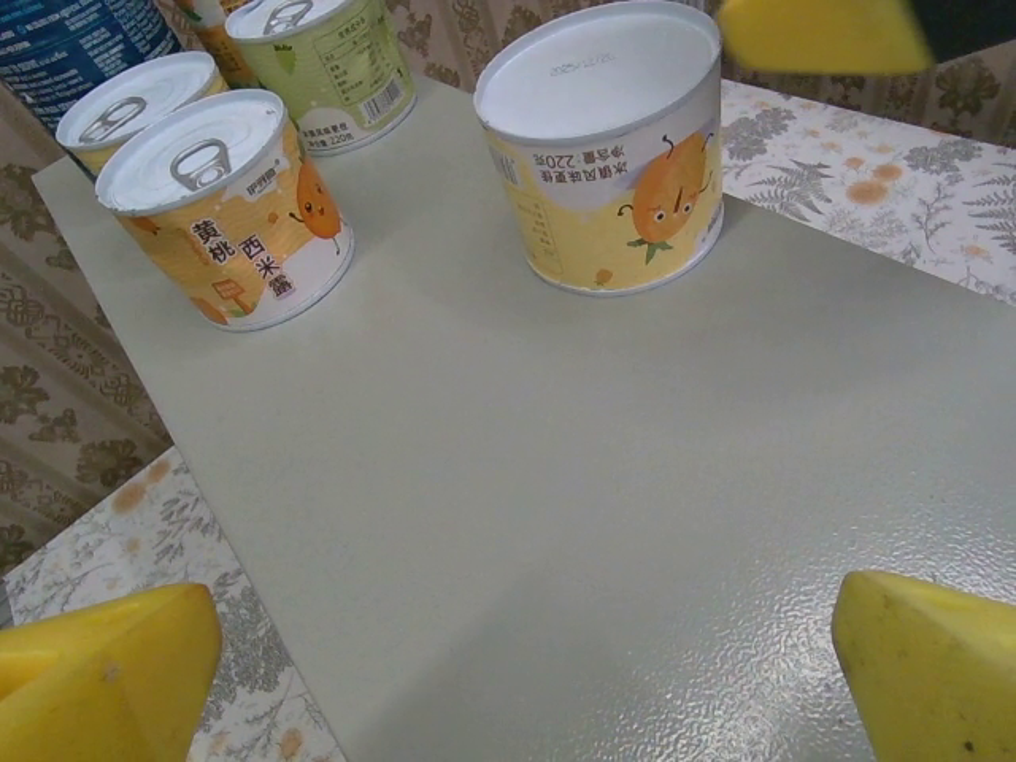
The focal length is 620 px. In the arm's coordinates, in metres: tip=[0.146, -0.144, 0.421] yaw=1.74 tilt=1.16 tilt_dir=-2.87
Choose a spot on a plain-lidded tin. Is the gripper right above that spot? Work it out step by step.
Plain-lidded tin: at (597, 107)
Spot straight below the gripper: (586, 699)
Offset right in the picture ≈ 0.025 m
Offset up in the picture ≈ 0.138 m
Picture right, in the arm's axes = (cos(yaw), sin(yaw)) = (cos(1.74), sin(1.74)) = (-0.168, 0.986)
Picture up, in the arm's axes = (-sin(yaw), cos(yaw)) = (-0.986, -0.168)
Move = offset right × picture right + offset up × picture up = 0.025 × (-0.168, 0.986) + 0.138 × (-0.986, -0.168) = (-0.140, 0.001) m
New position = tip + move = (0.146, -0.144) + (-0.140, 0.001) = (0.006, -0.143) m
Length of the move = √((-0.140)² + 0.001²) = 0.140 m
Lined up (within 0.02 m)? 0.140 ≥ 0.02, so no
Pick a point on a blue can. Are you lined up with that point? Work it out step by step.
Blue can: at (61, 48)
Spot straight below the gripper: (586, 699)
Offset right in the picture ≈ -0.206 m
Offset up in the picture ≈ 0.263 m
Picture right, in the arm's axes = (cos(yaw), sin(yaw)) = (cos(1.74), sin(1.74)) = (-0.168, 0.986)
Picture up, in the arm's axes = (-sin(yaw), cos(yaw)) = (-0.986, -0.168)
Move = offset right × picture right + offset up × picture up = -0.206 × (-0.168, 0.986) + 0.263 × (-0.986, -0.168) = (-0.225, -0.247) m
New position = tip + move = (0.146, -0.144) + (-0.225, -0.247) = (-0.079, -0.391) m
Length of the move = √((-0.225)² + (-0.247)²) = 0.334 m
Lined up (within 0.02 m)? 0.334 ≥ 0.02, so no
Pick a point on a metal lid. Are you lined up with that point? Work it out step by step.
Metal lid: at (153, 88)
Spot straight below the gripper: (586, 699)
Offset right in the picture ≈ -0.165 m
Offset up in the picture ≈ 0.245 m
Picture right, in the arm's axes = (cos(yaw), sin(yaw)) = (cos(1.74), sin(1.74)) = (-0.168, 0.986)
Picture up, in the arm's axes = (-sin(yaw), cos(yaw)) = (-0.986, -0.168)
Move = offset right × picture right + offset up × picture up = -0.165 × (-0.168, 0.986) + 0.245 × (-0.986, -0.168) = (-0.214, -0.204) m
New position = tip + move = (0.146, -0.144) + (-0.214, -0.204) = (-0.068, -0.348) m
Length of the move = √((-0.214)² + (-0.204)²) = 0.296 m
Lined up (within 0.02 m)? 0.296 ≥ 0.02, so no
